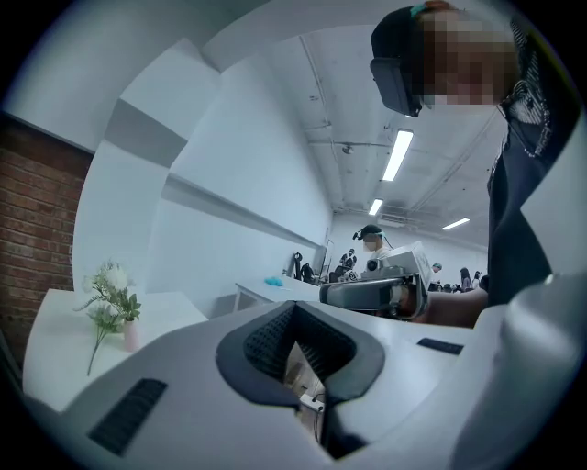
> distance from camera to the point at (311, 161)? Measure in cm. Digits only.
254.6
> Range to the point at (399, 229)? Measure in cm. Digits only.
472.1
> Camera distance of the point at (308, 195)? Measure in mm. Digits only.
2696
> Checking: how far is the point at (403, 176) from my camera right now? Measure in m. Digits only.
2.678
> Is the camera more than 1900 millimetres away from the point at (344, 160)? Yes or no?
yes
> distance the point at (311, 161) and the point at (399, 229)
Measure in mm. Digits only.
4563
